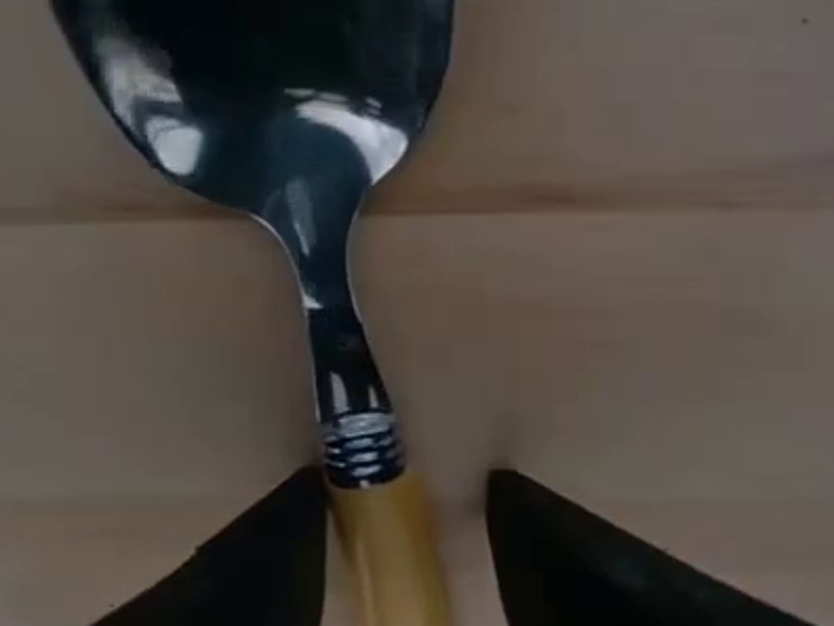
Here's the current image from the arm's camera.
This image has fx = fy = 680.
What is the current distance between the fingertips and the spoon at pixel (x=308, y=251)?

45 mm.

